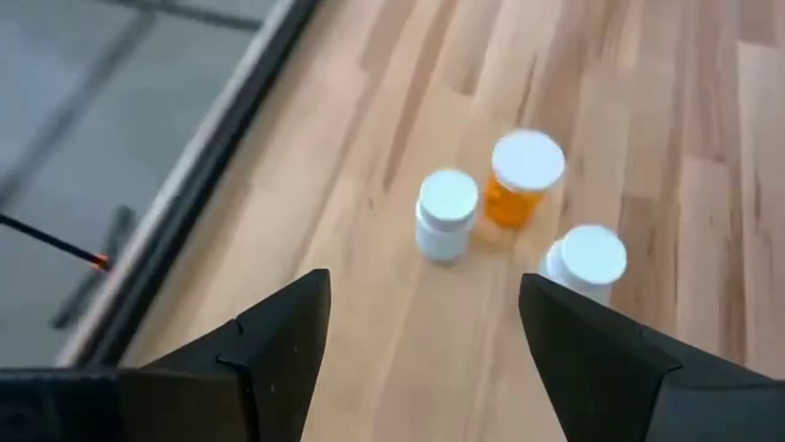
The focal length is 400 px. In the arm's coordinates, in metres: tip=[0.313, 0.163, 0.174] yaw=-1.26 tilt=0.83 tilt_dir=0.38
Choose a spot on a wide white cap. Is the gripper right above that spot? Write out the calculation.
Wide white cap: pixel (593, 252)
Going straight down, the gripper lands at: (431, 374)
Offset right in the picture ≈ 0.092 m
Offset up in the picture ≈ 0.055 m
Picture right, in the arm's axes = (cos(yaw), sin(yaw)) = (cos(-1.26), sin(-1.26)) = (0.306, -0.952)
Picture up, in the arm's axes = (-sin(yaw), cos(yaw)) = (0.952, 0.306)
Move = offset right * picture right + offset up * picture up = 0.092 * (0.306, -0.952) + 0.055 * (0.952, 0.306) = (0.081, -0.071) m
New position = tip + move = (0.313, 0.163) + (0.081, -0.071) = (0.394, 0.092) m
Length of the move = sqrt(0.081^2 + (-0.071)^2) = 0.108 m
Lined up (within 0.02 m)? 0.108 >= 0.02, so no
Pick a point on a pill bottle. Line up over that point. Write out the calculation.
Pill bottle: pixel (528, 161)
Going straight down, the gripper lands at: (431, 374)
Offset right in the picture ≈ 0.067 m
Offset up in the picture ≈ 0.119 m
Picture right, in the arm's axes = (cos(yaw), sin(yaw)) = (cos(-1.26), sin(-1.26)) = (0.306, -0.952)
Picture up, in the arm's axes = (-sin(yaw), cos(yaw)) = (0.952, 0.306)
Move = offset right * picture right + offset up * picture up = 0.067 * (0.306, -0.952) + 0.119 * (0.952, 0.306) = (0.134, -0.027) m
New position = tip + move = (0.313, 0.163) + (0.134, -0.027) = (0.447, 0.136) m
Length of the move = sqrt(0.134^2 + (-0.027)^2) = 0.137 m
Lined up before moving (within 0.02 m)? 0.137 >= 0.02, so no
